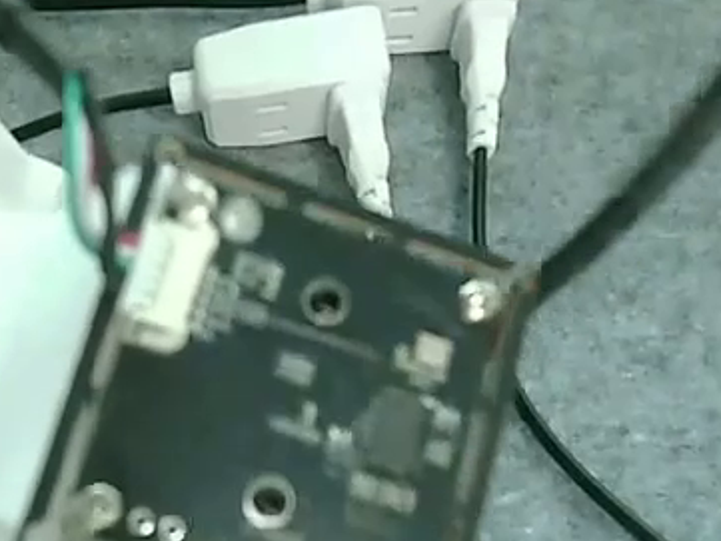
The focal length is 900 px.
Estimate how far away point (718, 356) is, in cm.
21.5
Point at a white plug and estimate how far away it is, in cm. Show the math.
Location: (294, 78)
Edge pixels: (176, 110), (382, 110)
Size in the image = 382 - 176 = 206 px
Physical size: about 5.4 cm
Depth = focal length * physical size / size in the image = 900 * 5.4 / 206 = 23.6 cm
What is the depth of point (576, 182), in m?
0.236
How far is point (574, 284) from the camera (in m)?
0.224
